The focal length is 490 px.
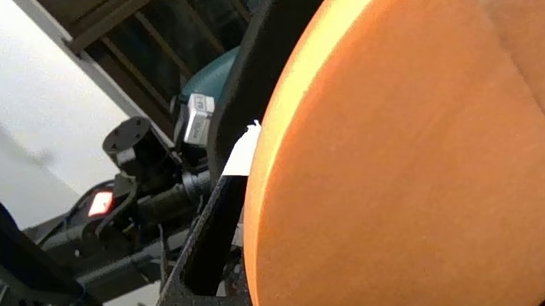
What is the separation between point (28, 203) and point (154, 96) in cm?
47.6

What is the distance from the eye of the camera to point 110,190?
0.563 meters

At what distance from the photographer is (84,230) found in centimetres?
55.2

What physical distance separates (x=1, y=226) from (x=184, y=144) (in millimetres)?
298

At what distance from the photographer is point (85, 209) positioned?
0.565 m

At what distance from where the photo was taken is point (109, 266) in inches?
23.09

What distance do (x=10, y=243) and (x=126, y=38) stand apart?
1.345 metres

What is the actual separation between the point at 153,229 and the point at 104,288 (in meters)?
0.097

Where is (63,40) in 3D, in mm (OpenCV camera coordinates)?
(-581, -312, 1426)

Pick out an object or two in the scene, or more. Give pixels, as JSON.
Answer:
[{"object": "broad hanger", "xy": [467, 156]}]

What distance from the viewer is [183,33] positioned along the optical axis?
4.934ft

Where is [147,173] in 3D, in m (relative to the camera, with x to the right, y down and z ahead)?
(-0.129, 0.022, 0.521)

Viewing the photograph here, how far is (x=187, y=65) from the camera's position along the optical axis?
5.095 feet

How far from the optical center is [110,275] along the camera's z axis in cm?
58.9

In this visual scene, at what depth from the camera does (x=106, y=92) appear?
1.493 m
